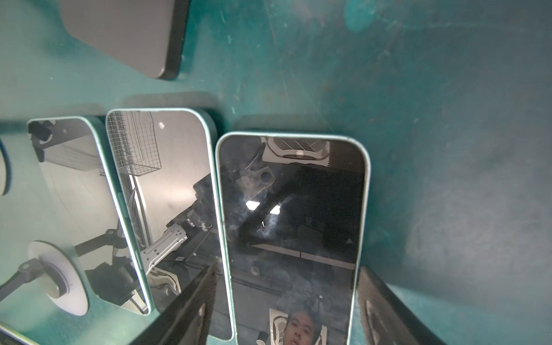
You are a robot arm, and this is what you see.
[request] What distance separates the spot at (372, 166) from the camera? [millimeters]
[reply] 86 mm
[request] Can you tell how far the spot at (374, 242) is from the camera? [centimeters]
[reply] 9.5 cm
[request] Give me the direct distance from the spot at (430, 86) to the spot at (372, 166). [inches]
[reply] 1.4 in
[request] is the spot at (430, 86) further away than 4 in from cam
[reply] No
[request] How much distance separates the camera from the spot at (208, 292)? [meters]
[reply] 0.086 m
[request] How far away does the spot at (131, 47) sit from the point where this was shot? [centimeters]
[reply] 9.8 cm
